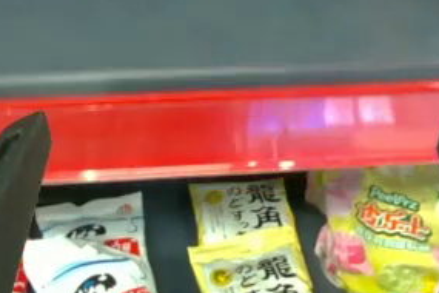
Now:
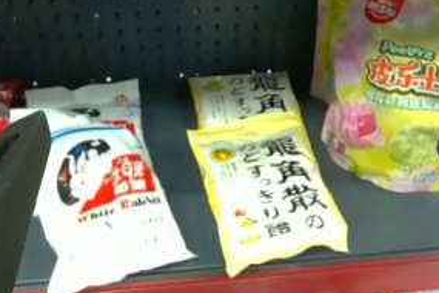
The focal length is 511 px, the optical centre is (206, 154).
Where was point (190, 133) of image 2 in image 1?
[190, 250]
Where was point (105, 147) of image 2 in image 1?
[112, 281]
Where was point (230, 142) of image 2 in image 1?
[228, 261]
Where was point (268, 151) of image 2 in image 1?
[264, 274]
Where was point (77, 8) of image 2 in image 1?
hidden
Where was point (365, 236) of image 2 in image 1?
out of view
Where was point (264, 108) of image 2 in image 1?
[260, 223]
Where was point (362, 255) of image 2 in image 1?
out of view
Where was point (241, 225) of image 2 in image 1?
out of view
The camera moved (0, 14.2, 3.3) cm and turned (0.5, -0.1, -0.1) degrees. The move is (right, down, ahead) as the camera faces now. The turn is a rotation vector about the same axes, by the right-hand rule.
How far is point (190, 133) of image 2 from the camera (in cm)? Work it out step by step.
Match in image 1: (190, 250)
Lens distortion: small
Corrected for the turn = (190, 250) rotated by (-0.5, 0.1, 0.1) degrees = (191, 255)
Shift in y = 255 − 133 = 122 px
Pixels from centre = 255 − 154 = 101 px
Depth = (focal length × move down − pixels from centre × move ahead) ÷ shift = (511 × 14.2 − 101 × 3.3) ÷ 122 = (7256.2 − 333.3) ÷ 122 = 6922.9 ÷ 122 = 56.7 cm
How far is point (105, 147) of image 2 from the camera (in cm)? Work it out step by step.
Match in image 1: (112, 281)
Lens distortion: small
Corrected for the turn = (112, 281) rotated by (-0.5, 0.1, 0.1) degrees = (112, 286)
Shift in y = 286 − 147 = 139 px
Pixels from centre = 286 − 154 = 132 px
Depth = (focal length × move down − pixels from centre × move ahead) ÷ shift = (511 × 14.2 − 132 × 3.3) ÷ 139 = (7256.2 − 435.6) ÷ 139 = 6820.6 ÷ 139 = 49.1 cm
